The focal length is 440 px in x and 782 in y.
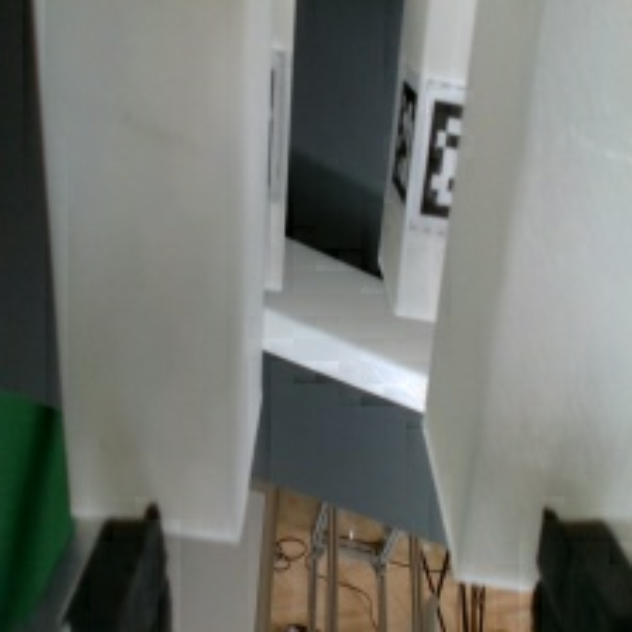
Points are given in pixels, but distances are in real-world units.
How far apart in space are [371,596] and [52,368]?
7.407 ft

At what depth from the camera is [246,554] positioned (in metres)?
1.604

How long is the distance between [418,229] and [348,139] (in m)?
0.069

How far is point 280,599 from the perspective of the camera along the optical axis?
2.470 m

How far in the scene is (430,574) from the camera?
212.1 centimetres

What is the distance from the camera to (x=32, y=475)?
775 mm

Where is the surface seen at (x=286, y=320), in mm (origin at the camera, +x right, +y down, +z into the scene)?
(-17, 3, 223)

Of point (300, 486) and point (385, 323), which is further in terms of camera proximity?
point (300, 486)

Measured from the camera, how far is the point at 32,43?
19.6 centimetres

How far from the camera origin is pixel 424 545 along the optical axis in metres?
2.115

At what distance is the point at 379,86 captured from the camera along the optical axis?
0.645 ft

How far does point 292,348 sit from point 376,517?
190 millimetres

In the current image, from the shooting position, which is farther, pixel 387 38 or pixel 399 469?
pixel 399 469

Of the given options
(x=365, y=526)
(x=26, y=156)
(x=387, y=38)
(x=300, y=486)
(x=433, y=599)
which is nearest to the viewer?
(x=387, y=38)

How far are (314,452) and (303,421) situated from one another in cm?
2.6

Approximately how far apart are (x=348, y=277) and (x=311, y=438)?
11.3 centimetres

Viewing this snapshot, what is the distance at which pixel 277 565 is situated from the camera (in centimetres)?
227.9

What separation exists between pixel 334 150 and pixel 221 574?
4.923ft

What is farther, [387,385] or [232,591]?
[232,591]

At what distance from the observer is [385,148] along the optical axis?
210 millimetres

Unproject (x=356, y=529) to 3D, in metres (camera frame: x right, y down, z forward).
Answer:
(0.167, 0.565, 2.049)

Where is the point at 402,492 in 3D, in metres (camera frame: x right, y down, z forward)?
(0.067, 0.084, 0.364)

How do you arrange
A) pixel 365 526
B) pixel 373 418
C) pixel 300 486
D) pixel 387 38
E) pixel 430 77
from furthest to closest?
pixel 365 526, pixel 300 486, pixel 373 418, pixel 387 38, pixel 430 77
